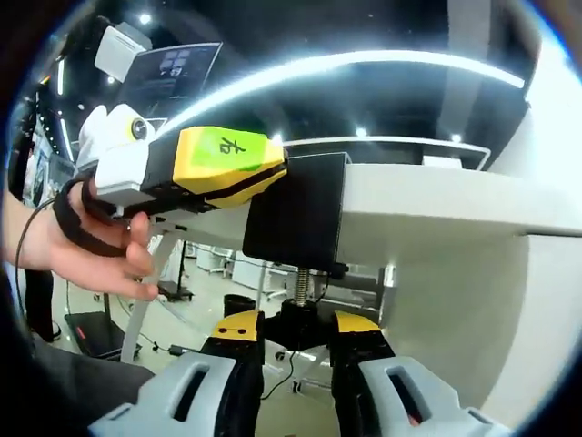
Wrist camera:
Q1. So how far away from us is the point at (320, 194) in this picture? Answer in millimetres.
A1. Around 82 mm

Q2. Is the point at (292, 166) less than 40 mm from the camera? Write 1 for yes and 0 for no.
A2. 0

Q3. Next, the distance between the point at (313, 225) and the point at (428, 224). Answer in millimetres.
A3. Around 52 mm

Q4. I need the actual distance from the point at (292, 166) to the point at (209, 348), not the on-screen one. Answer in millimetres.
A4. Around 93 mm

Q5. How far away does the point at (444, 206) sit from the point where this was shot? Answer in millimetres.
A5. Around 63 mm

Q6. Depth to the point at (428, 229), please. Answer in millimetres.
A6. Around 74 mm

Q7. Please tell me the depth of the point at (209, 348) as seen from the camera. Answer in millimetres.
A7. Around 62 mm

